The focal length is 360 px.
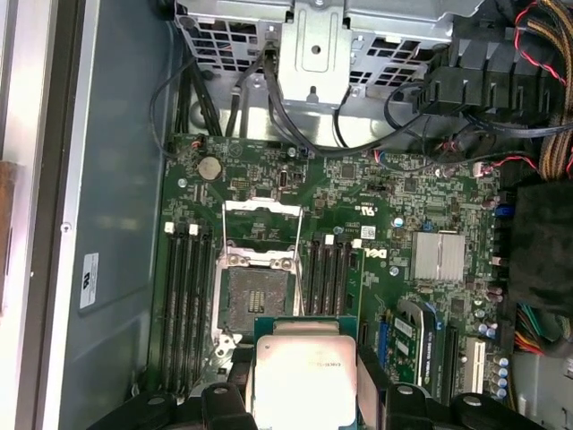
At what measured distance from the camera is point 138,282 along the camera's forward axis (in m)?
0.276

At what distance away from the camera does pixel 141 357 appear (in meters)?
0.303

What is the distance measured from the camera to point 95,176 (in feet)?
0.627

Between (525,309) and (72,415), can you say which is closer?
(72,415)

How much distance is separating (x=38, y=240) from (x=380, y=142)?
25.9 cm

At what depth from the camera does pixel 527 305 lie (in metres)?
0.278

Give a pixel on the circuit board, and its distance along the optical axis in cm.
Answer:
[376, 205], 32.1 cm

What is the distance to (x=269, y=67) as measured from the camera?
0.828 feet

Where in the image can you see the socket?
(258, 291)

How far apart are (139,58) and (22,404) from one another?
0.210 m

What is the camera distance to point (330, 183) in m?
0.320

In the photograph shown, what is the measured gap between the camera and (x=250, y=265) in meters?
0.313

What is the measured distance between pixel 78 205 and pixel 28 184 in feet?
0.725

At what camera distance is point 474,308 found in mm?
321

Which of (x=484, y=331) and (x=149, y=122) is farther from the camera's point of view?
(x=484, y=331)

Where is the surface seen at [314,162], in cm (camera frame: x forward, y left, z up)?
(32.0, -2.7, 5.0)

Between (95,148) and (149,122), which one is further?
(149,122)

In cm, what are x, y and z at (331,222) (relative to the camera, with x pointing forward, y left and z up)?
(31.9, -4.2, -0.4)

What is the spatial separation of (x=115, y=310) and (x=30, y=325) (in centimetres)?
8.1
